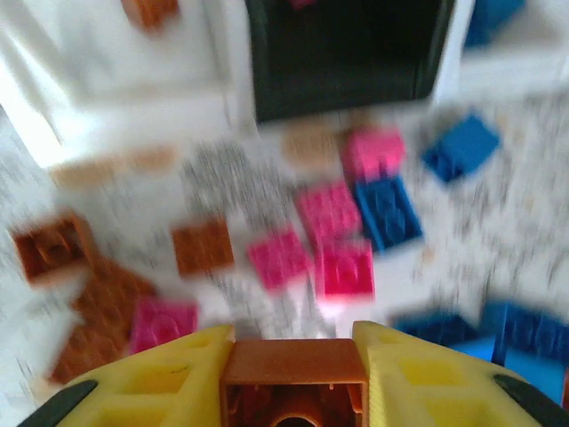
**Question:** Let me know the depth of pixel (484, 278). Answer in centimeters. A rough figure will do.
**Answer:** Depth: 24 centimeters.

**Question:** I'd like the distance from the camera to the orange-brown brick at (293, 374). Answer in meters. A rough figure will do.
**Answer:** Somewhere near 0.08 meters.

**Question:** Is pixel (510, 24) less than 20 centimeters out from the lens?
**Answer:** no

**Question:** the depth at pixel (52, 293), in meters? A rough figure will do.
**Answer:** Roughly 0.20 meters.

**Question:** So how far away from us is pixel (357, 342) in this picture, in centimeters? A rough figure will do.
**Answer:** 9 centimeters from the camera.

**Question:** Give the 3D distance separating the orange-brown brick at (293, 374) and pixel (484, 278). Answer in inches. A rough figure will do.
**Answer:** About 9 inches apart.

